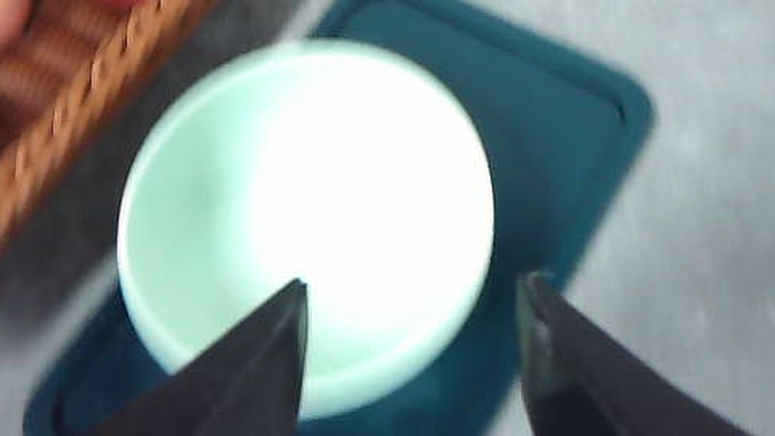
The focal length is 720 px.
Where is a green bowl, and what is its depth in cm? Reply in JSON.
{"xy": [319, 161], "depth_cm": 30.4}
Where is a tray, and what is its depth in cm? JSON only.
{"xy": [561, 121], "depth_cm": 32.8}
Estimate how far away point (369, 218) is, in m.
0.305
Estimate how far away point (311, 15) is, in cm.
36.6
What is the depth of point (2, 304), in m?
0.317
